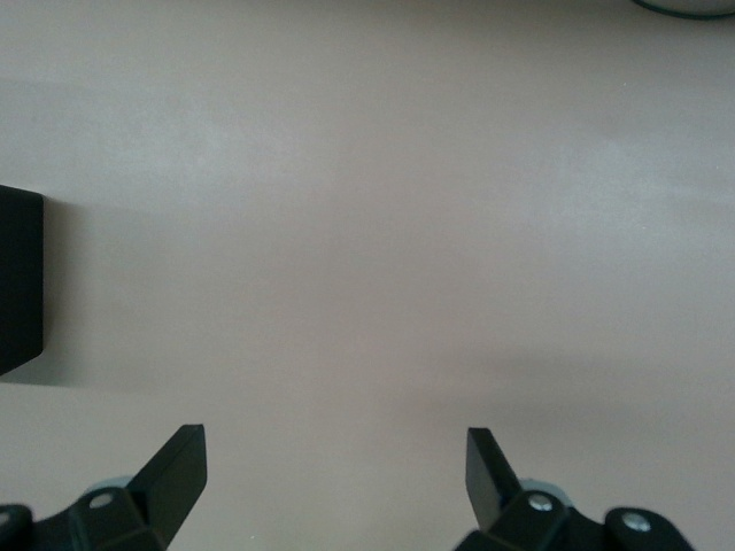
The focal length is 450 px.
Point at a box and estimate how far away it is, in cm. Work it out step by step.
Location: (18, 282)
Endpoints: (22, 189), (22, 364)
Size in the image = 364 - 189 = 175 px
True size ≈ 22.0 cm
Distance = focal length × true size / size in the image = 450 × 22.0 / 175 = 56.6 cm
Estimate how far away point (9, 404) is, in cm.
61.3
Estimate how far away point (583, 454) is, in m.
0.637
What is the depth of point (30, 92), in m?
0.568
